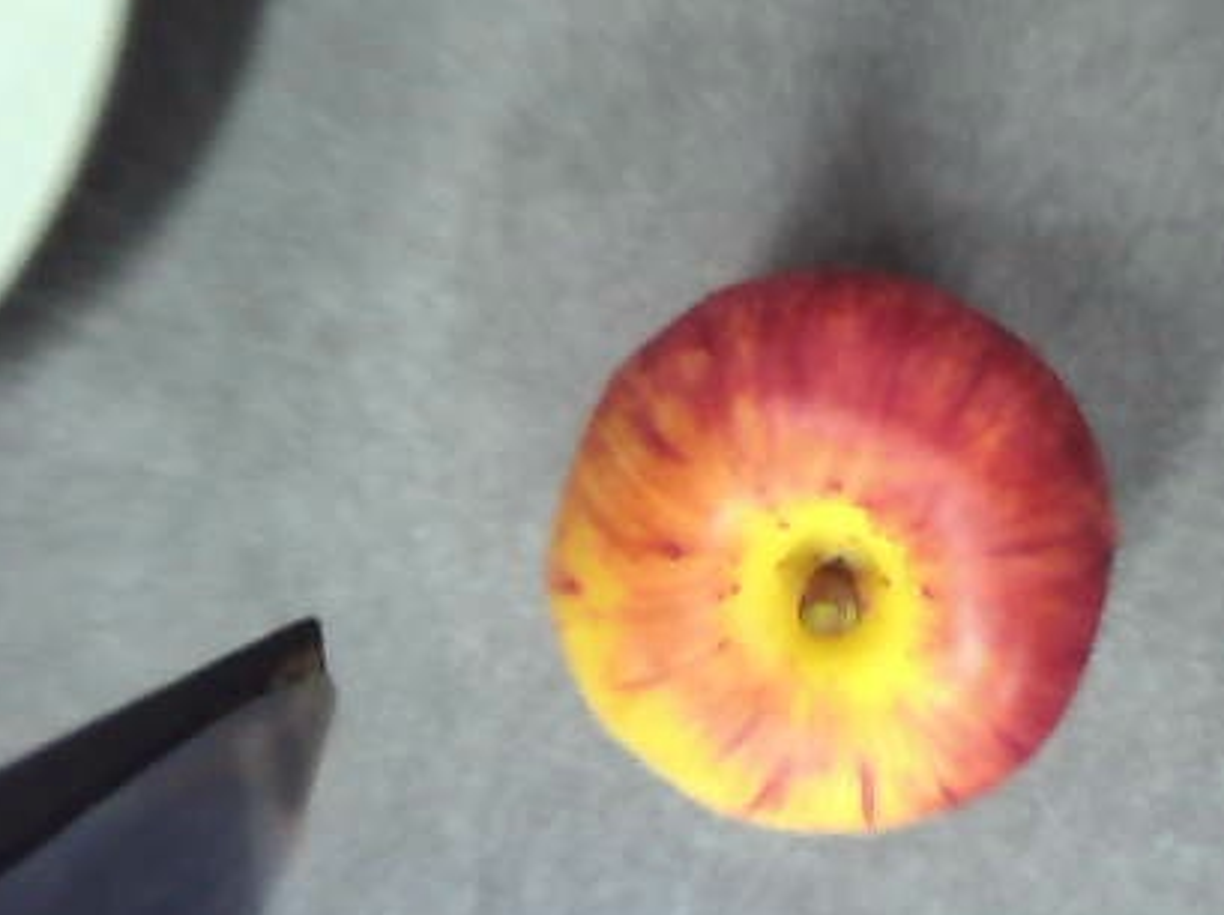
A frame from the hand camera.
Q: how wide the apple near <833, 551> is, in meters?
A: 0.065 m
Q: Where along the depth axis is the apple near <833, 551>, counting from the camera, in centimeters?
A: 15.6 cm
